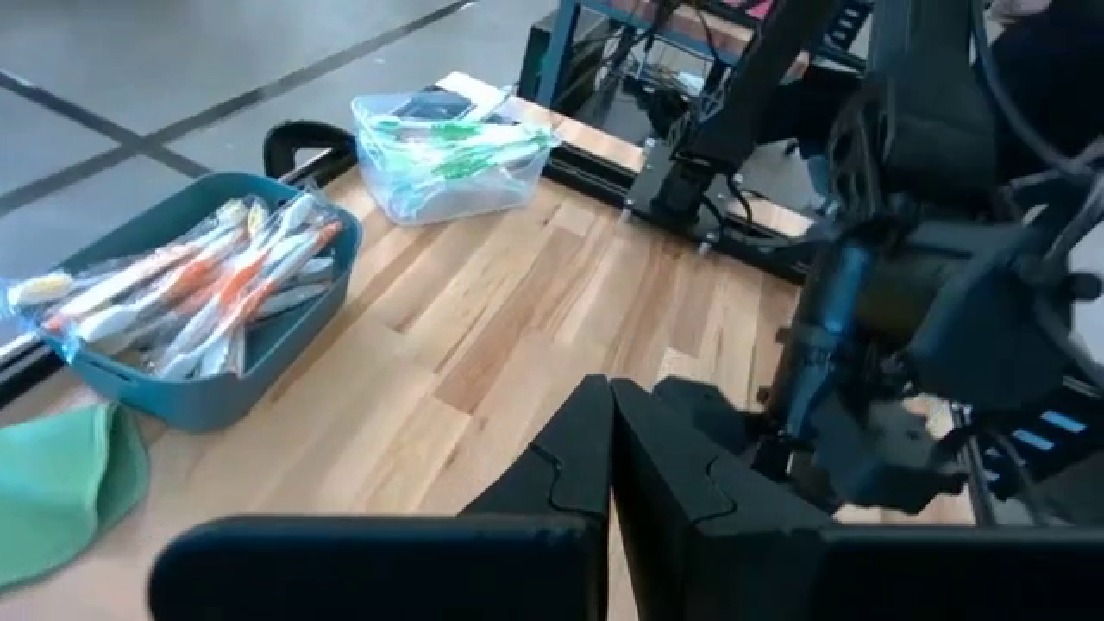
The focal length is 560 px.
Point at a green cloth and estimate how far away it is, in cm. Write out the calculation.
Location: (75, 463)
Edge pixels: (74, 411), (74, 558)
Size in pixels = 558 - 411 = 147 px
Real size ≈ 9.5 cm
Depth = focal length × real size / size in pixels = 560 × 9.5 / 147 = 36.2 cm
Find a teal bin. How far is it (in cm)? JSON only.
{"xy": [204, 404], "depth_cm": 37.1}
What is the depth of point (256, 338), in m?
0.45
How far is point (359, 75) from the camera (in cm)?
279.6
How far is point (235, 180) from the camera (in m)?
0.48
